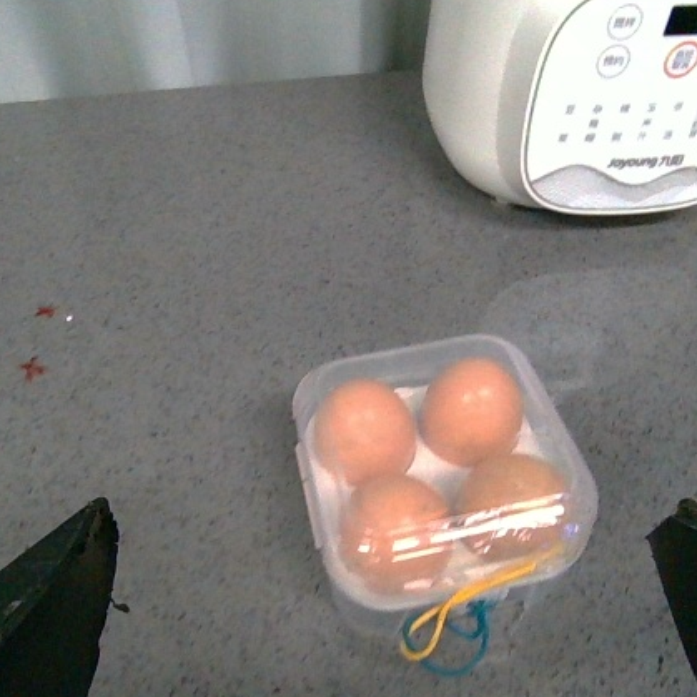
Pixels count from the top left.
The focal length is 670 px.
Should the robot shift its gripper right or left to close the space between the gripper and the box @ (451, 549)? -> right
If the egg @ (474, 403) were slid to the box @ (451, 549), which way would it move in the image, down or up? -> down
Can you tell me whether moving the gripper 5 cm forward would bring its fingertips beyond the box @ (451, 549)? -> no
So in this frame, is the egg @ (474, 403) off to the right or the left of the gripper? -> right
